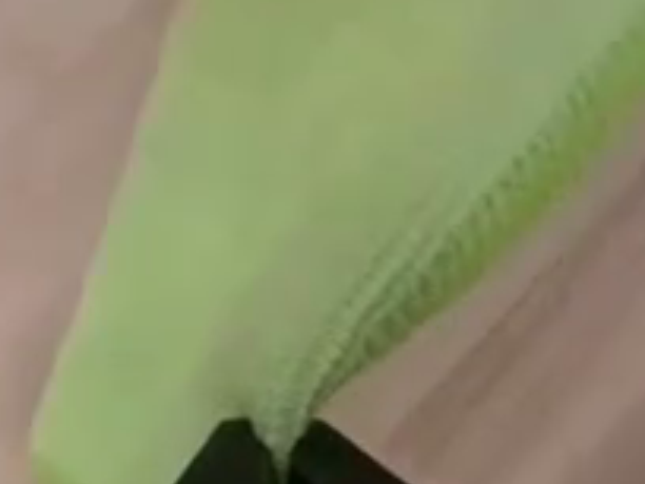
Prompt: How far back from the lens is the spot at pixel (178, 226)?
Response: 29.2 cm

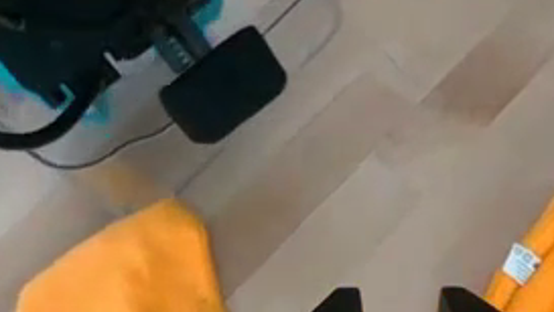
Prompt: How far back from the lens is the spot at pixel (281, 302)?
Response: 40.9 cm

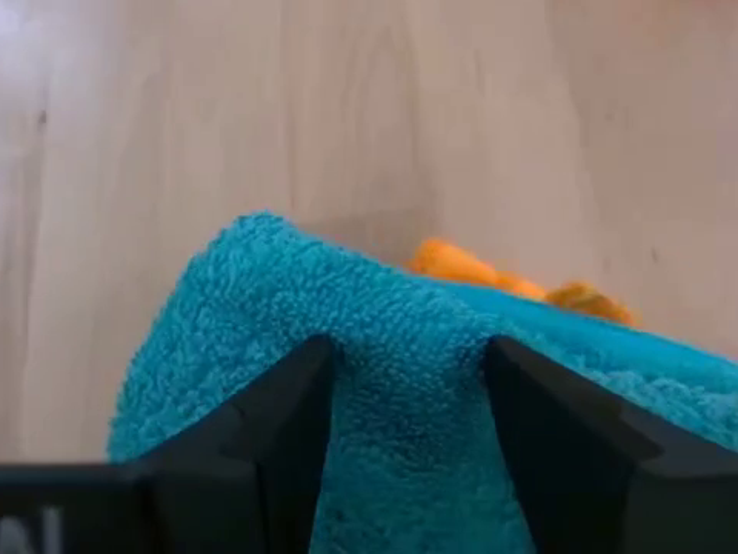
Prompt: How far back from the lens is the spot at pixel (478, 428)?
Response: 10.8 cm

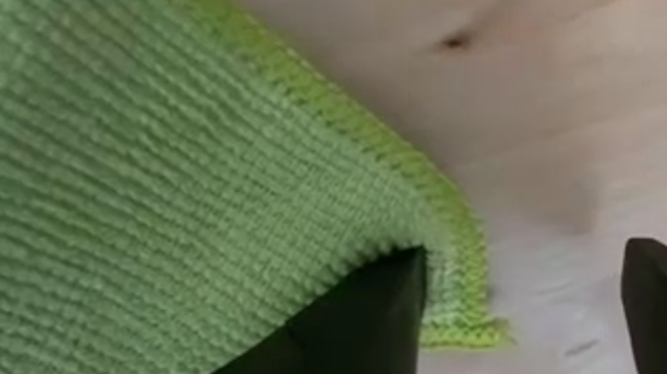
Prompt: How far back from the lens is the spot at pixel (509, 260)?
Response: 10.0 cm

